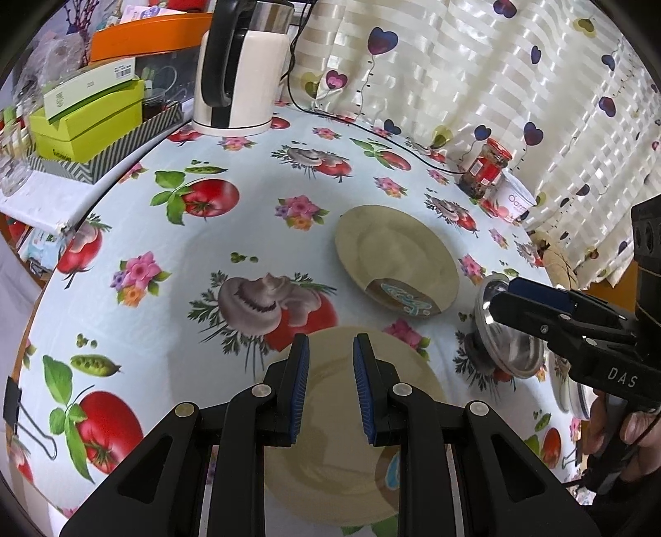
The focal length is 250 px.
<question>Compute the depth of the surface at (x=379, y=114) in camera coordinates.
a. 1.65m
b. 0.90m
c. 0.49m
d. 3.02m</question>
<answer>c.</answer>
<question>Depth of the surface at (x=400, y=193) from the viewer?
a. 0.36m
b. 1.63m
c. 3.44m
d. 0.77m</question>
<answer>a.</answer>
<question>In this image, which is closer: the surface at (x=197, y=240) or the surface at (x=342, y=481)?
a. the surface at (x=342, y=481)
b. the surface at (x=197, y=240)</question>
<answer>a.</answer>
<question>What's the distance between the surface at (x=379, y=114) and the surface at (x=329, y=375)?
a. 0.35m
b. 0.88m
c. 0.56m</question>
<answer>c.</answer>
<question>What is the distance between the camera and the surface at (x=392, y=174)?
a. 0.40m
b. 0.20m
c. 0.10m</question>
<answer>a.</answer>
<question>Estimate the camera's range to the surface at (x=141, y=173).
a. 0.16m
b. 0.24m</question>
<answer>b.</answer>
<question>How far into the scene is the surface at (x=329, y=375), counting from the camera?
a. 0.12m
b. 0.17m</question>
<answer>b.</answer>
